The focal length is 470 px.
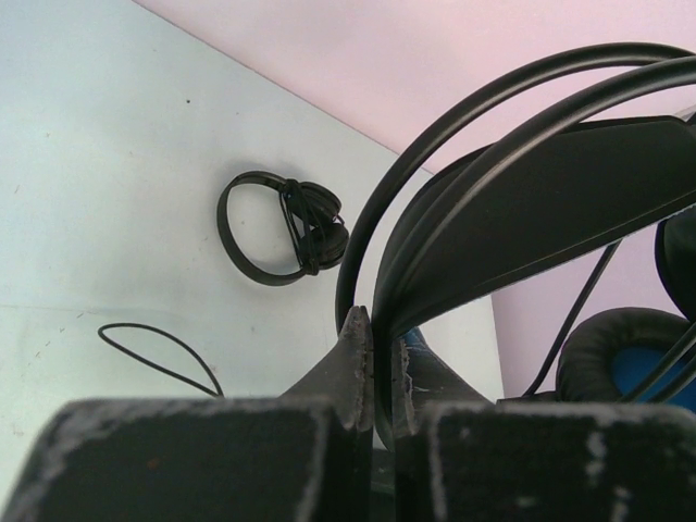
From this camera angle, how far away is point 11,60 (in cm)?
48.5

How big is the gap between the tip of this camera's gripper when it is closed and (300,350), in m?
0.474

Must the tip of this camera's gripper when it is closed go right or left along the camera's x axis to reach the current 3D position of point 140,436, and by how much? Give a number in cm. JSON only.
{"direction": "left", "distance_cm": 2.7}

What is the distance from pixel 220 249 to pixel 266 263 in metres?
0.064

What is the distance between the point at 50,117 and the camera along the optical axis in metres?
0.491

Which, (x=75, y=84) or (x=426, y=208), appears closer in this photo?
(x=426, y=208)

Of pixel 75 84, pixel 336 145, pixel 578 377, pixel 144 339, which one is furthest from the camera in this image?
pixel 336 145

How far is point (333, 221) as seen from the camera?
638 millimetres

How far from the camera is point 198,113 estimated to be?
0.612 m

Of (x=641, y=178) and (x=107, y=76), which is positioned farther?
(x=107, y=76)

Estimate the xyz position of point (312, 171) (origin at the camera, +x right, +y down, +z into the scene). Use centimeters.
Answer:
(-5.2, -13.6, 72.0)

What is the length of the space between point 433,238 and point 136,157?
50.8cm

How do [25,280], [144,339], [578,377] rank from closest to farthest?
[578,377], [25,280], [144,339]

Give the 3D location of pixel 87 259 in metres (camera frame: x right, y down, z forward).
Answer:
(-0.250, -0.002, 0.474)

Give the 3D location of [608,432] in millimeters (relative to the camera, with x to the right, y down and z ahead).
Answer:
(19, 12, 32)

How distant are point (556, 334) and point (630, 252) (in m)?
0.206

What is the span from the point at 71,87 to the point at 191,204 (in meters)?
0.166

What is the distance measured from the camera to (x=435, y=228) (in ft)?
0.369

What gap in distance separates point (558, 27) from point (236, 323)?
0.580 meters

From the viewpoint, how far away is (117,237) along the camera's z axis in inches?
19.68

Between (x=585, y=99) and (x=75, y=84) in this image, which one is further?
(x=75, y=84)

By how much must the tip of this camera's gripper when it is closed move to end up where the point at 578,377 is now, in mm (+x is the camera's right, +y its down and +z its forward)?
(98, 38, 64)

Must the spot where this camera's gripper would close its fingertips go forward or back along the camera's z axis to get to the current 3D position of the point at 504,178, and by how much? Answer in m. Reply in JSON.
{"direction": "back", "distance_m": 0.026}

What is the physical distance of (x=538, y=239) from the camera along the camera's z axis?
113mm

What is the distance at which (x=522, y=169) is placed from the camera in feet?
0.405

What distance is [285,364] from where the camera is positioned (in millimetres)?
586

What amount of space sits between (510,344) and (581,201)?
0.899m
